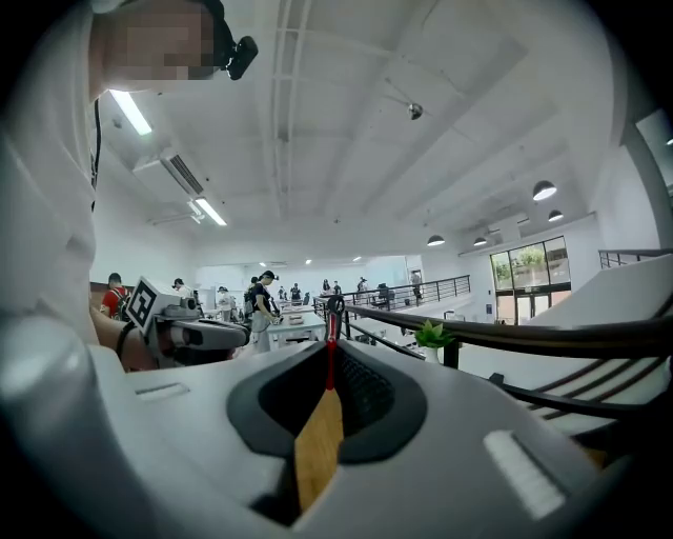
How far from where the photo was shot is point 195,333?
0.159m

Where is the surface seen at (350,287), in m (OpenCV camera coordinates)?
(0.748, 0.901, 6.347)

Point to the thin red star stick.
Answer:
(331, 364)

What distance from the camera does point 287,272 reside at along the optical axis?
6161 millimetres

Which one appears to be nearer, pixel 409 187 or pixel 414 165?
pixel 414 165

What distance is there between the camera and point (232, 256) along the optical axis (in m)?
4.883

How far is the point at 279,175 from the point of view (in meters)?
3.011

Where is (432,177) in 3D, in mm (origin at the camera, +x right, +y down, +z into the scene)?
(2799, -2457, 3658)

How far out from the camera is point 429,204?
189.41 inches

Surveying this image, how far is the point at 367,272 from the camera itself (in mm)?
6387

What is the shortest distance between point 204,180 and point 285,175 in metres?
1.856

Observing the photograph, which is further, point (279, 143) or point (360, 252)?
point (360, 252)

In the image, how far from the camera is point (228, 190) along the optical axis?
10.710 ft

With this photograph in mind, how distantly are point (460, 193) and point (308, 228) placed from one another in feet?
17.251

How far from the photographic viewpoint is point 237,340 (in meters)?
0.190

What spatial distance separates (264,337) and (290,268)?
409.8 cm

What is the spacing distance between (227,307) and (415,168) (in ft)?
25.221

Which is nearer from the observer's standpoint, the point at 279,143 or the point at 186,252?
the point at 279,143
